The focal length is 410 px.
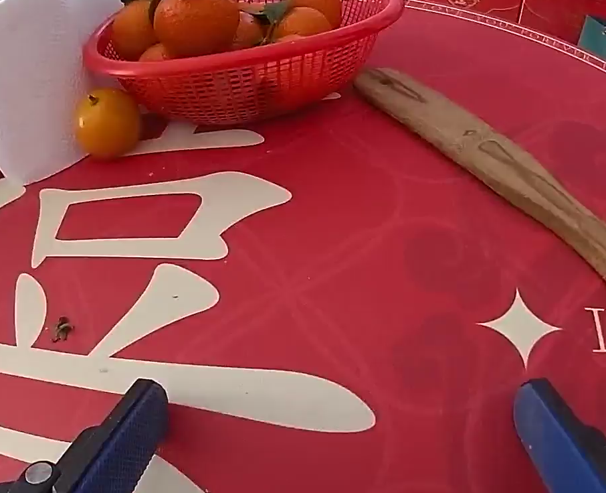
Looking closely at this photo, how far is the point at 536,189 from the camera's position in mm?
148

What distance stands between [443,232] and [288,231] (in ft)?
0.189

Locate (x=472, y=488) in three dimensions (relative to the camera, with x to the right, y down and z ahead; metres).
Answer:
(0.045, 0.066, 0.091)

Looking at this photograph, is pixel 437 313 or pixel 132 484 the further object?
pixel 437 313

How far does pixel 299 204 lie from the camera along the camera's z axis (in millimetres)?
161

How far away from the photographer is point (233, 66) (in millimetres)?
146

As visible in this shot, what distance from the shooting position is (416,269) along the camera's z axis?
0.138 meters

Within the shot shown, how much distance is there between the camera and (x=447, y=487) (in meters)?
0.093

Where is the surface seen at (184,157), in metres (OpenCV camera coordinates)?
(-0.056, -0.042, 0.186)

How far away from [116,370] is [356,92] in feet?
0.582

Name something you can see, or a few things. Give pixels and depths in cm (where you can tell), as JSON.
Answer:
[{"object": "white paper roll", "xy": [16, 78], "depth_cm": 14.9}, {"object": "red mesh basket", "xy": [249, 78]}]

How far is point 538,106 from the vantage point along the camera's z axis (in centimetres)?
20.1

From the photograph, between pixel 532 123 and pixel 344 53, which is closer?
pixel 344 53

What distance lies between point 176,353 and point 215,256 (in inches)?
1.53

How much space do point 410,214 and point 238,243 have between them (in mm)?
66

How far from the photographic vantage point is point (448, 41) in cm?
25.7

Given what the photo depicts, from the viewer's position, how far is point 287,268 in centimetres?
14.2

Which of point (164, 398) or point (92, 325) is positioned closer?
point (164, 398)
